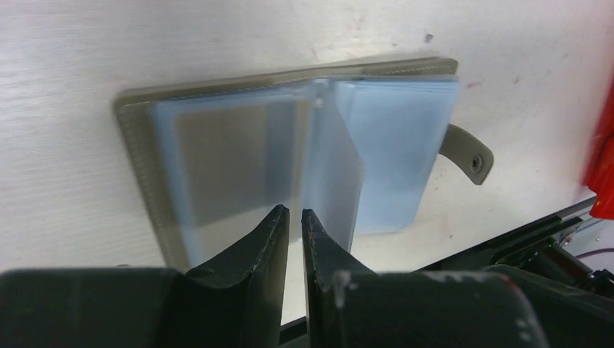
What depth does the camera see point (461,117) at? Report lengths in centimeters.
20.2 cm
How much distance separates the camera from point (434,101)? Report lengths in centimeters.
14.7 cm
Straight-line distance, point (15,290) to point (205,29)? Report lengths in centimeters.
10.0 cm
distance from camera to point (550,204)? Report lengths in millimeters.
381 mm
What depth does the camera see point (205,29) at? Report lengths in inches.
4.3 in
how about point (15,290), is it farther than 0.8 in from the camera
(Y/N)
Y
